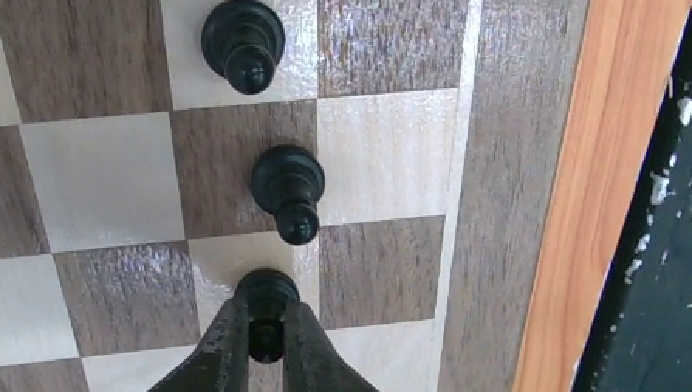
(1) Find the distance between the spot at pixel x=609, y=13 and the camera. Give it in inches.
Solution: 6.7 in
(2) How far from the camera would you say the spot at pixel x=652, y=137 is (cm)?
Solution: 19.4 cm
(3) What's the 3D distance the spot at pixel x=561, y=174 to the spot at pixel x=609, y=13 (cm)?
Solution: 4.3 cm
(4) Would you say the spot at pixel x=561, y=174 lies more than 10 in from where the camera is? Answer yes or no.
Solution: No
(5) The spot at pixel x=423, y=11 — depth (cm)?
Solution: 13.4 cm
